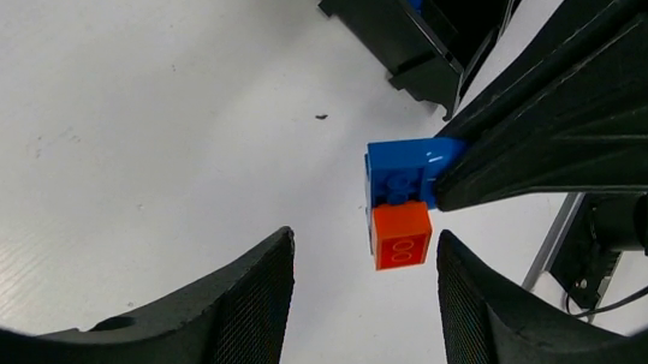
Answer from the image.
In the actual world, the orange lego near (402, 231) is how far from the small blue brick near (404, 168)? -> ~1.8 cm
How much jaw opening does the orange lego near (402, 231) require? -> ~1.6 cm
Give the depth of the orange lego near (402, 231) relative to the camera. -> ~13.1 cm
